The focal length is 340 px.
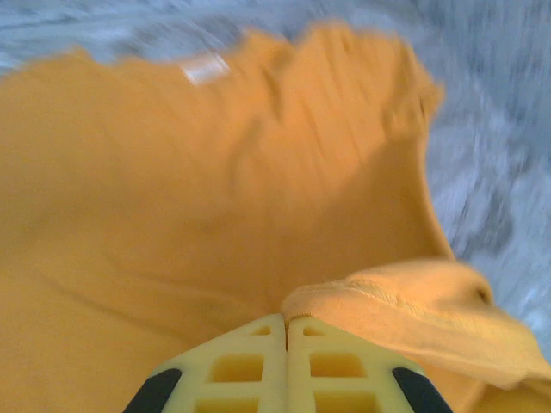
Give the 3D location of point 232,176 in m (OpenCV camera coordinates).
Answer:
(-0.044, -0.028, 0.318)

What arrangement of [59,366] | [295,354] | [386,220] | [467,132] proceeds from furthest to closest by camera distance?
[467,132]
[386,220]
[59,366]
[295,354]

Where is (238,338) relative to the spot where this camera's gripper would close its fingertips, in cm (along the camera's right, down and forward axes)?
(-1.1, -0.6, -1.8)

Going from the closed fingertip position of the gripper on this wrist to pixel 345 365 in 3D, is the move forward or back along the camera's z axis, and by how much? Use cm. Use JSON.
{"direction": "back", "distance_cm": 2.2}

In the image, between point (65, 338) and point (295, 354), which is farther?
point (65, 338)

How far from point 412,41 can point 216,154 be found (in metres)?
0.402

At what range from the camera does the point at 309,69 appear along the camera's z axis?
0.406 m

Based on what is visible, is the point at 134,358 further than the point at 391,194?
No

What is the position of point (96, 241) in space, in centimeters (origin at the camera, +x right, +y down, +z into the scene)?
(-14.2, 2.7, 26.0)

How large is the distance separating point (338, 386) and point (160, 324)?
0.221 m

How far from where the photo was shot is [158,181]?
0.968 feet

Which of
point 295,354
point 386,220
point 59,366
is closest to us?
point 295,354

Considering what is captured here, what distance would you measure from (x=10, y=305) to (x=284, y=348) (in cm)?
24.1

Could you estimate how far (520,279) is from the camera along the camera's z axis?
40.3cm

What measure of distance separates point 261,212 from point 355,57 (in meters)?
0.274

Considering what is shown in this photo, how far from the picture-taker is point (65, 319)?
23.1 cm

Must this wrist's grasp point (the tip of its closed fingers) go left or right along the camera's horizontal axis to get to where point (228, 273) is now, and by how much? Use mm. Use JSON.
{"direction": "left", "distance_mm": 44}

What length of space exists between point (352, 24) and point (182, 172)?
361mm

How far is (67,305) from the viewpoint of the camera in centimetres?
23.5

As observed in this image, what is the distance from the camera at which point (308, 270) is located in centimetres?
30.3

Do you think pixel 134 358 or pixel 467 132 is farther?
pixel 467 132

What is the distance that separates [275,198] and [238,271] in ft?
0.263

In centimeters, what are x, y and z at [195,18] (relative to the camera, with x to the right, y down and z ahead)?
(-10.0, -22.2, 39.4)

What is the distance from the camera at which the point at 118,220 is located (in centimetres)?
27.2

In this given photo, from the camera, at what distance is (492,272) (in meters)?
0.393

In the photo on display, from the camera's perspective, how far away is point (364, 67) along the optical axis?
0.448 meters

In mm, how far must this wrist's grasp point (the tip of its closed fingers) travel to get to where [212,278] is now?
192
